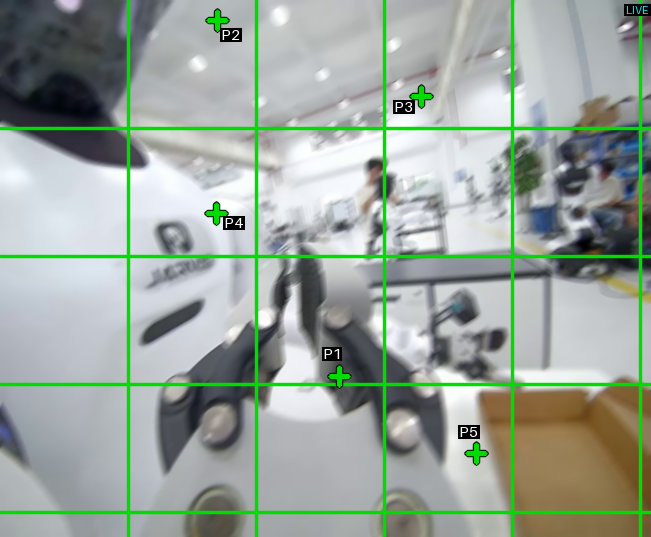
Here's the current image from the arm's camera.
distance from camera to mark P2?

3086 millimetres

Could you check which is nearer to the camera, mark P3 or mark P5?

mark P5

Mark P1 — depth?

88 millimetres

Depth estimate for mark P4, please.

296 millimetres

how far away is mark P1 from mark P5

576 millimetres

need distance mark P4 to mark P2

4389 millimetres

